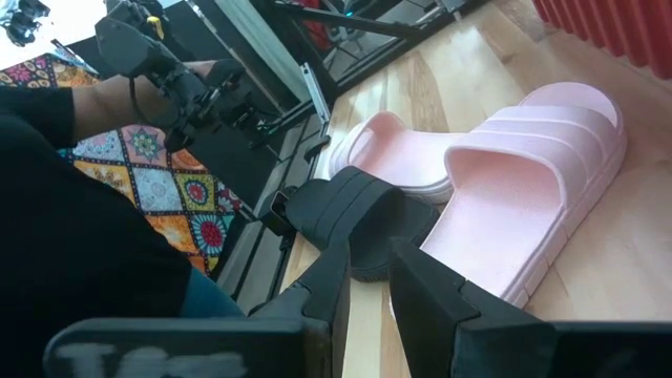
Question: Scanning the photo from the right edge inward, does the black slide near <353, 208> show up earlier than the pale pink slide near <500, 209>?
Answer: no

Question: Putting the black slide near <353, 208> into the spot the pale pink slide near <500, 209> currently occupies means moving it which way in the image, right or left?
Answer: right

